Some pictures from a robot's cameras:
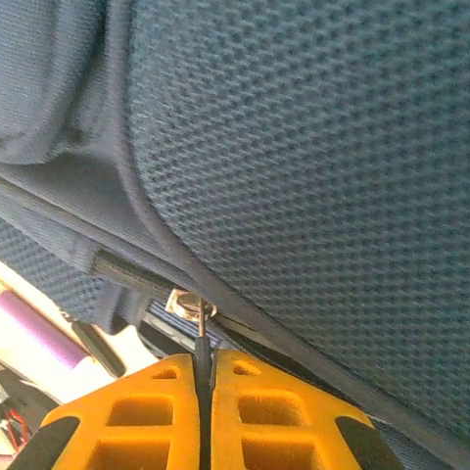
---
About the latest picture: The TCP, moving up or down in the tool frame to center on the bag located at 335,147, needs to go fifty-five millimetres up.
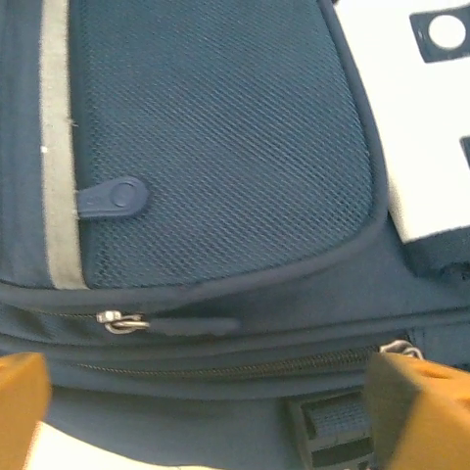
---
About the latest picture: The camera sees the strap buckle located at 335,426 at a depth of one hundred forty-two millimetres.
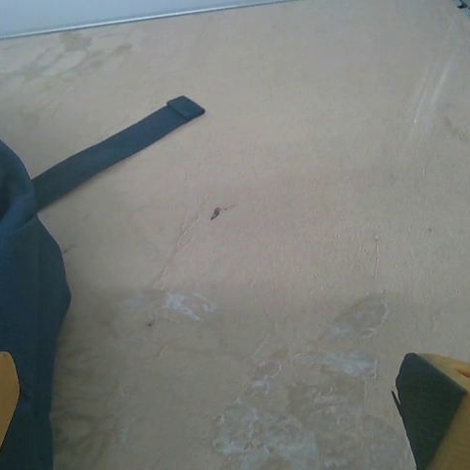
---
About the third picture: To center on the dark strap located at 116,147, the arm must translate left.
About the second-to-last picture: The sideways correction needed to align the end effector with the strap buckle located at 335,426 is forty-seven millimetres to the right.
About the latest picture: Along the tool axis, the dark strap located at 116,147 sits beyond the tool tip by one hundred seventy-eight millimetres.
